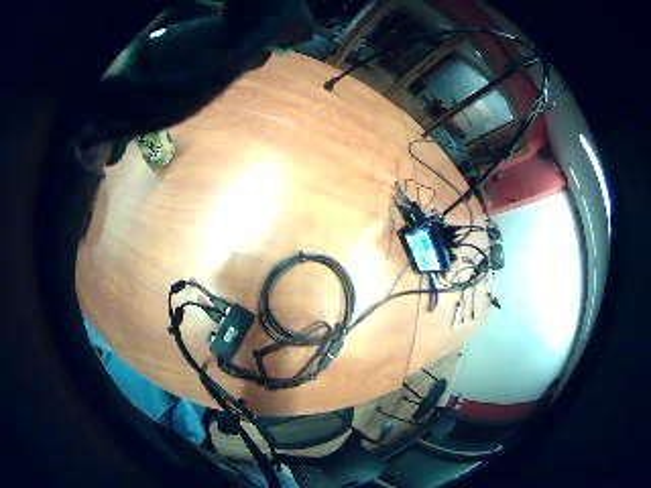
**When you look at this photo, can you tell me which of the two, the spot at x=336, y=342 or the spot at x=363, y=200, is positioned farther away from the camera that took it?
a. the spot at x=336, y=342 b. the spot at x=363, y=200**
b.

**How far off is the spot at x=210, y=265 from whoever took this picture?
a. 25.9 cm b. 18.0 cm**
b.

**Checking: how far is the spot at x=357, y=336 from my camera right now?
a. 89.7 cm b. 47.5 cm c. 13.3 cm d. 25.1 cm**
d.

